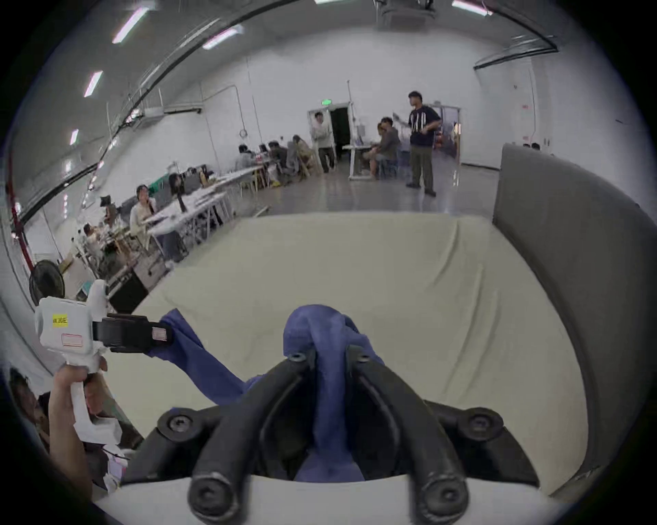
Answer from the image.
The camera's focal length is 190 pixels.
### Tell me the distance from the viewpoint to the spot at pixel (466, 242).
about 791 millimetres

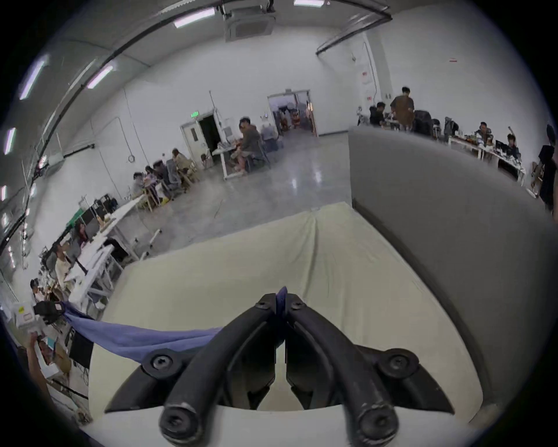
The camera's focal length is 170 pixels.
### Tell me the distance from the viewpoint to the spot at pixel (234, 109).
about 5081 millimetres

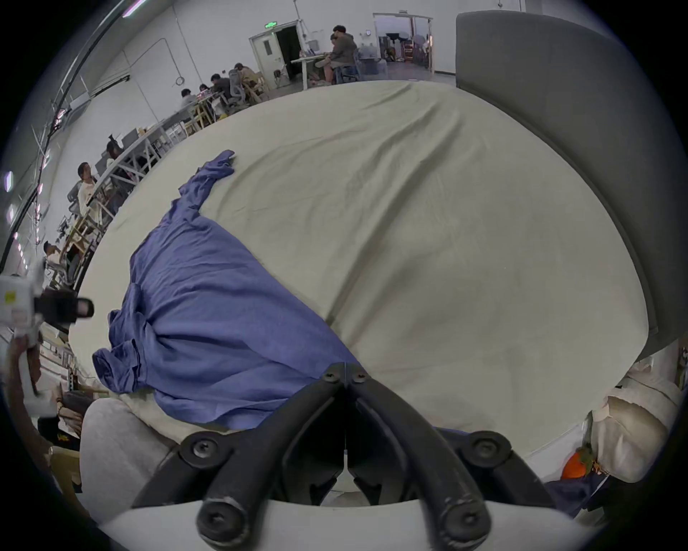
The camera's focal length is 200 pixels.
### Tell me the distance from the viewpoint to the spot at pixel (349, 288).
about 202 millimetres

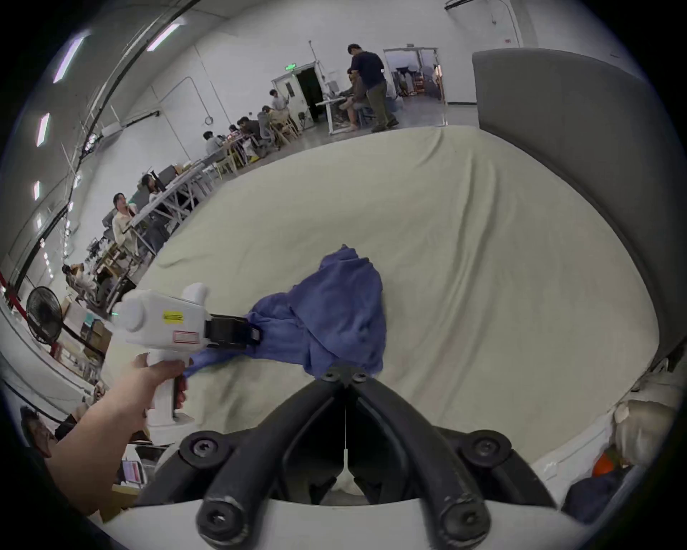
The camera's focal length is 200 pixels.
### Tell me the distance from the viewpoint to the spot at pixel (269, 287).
about 408 millimetres

